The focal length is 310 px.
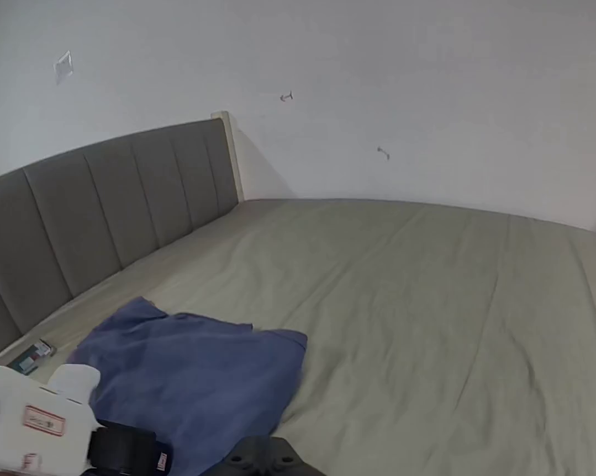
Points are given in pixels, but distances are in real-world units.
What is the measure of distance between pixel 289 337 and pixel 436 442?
222 mm

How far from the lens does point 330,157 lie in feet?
3.714

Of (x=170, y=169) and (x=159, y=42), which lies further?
(x=159, y=42)

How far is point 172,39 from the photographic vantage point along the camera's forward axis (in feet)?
3.813

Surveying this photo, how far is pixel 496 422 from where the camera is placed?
0.834ft

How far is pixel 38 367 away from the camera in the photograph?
0.382 m

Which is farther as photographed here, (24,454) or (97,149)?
(97,149)

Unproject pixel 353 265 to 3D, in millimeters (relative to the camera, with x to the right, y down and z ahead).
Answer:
(112, 52, 625)

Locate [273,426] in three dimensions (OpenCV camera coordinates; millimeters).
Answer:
(-22, 192, 280)

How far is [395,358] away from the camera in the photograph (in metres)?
0.366

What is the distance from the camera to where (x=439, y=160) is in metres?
0.982

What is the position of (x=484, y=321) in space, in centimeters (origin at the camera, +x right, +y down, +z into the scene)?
(28.8, 11.1, 41.9)

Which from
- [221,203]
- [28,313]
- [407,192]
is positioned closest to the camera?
[28,313]

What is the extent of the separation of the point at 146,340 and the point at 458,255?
24.62 inches

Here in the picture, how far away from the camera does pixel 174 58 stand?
3.917 ft

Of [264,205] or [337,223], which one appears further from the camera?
[264,205]

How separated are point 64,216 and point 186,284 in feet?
1.142

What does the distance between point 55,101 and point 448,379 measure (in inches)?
94.80

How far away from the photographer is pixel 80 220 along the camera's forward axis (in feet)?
2.104

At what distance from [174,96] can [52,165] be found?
83.2 centimetres

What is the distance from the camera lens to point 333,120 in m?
1.078

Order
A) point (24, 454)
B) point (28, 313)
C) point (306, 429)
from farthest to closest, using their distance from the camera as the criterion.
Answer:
point (28, 313) → point (306, 429) → point (24, 454)

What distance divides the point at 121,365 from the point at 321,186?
0.960 m
